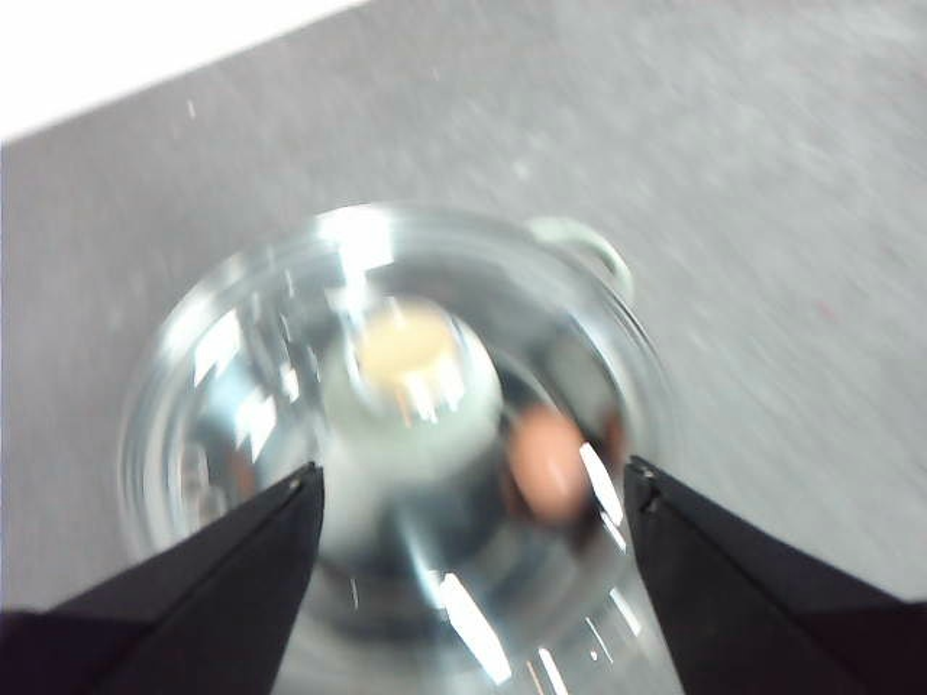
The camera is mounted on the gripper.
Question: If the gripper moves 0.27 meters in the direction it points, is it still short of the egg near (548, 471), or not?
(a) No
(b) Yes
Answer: a

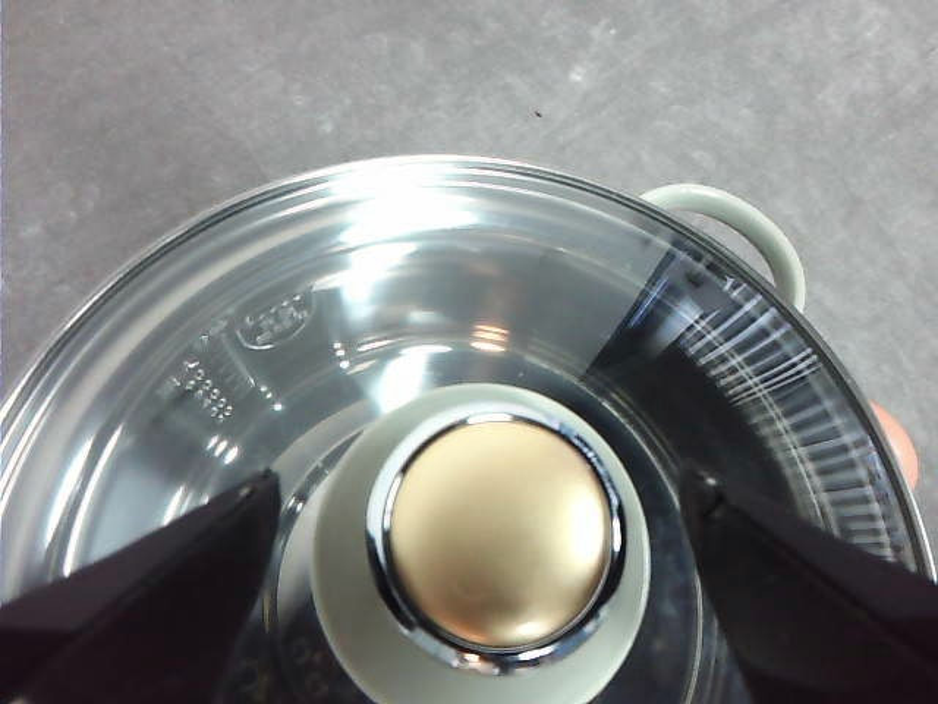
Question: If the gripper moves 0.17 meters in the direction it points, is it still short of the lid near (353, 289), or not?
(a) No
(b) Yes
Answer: a

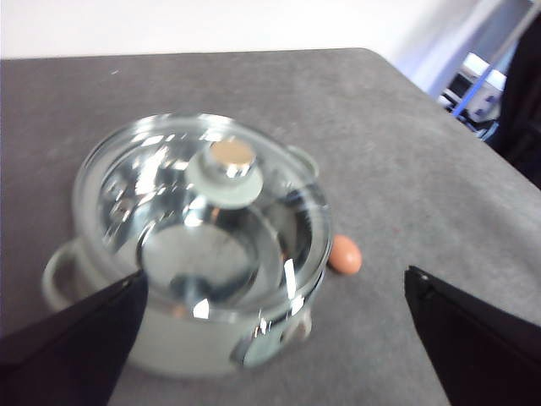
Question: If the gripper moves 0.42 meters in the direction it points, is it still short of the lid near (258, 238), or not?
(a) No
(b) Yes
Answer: a

